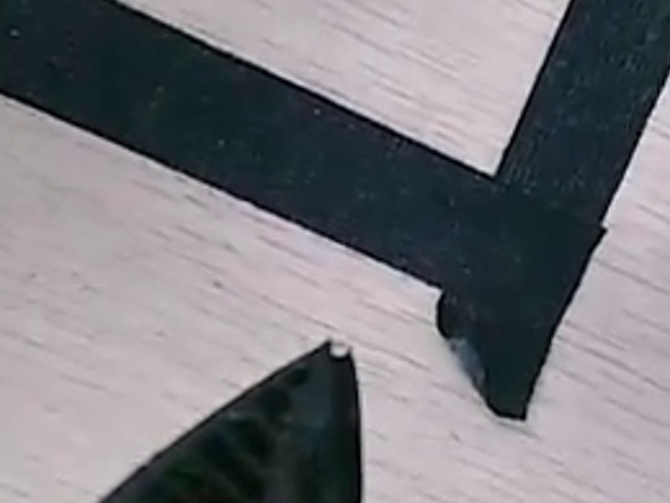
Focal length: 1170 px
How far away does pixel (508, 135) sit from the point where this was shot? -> 17.5 cm, roughly.
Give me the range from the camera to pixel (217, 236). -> Looks like 17.6 cm.
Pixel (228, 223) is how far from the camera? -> The camera is 17.5 cm from pixel (228, 223).
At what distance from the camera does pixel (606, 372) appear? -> Close to 18.0 cm.
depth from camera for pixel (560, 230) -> Depth: 17.7 cm.
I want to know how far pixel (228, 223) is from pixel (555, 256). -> The distance is about 5.0 cm.
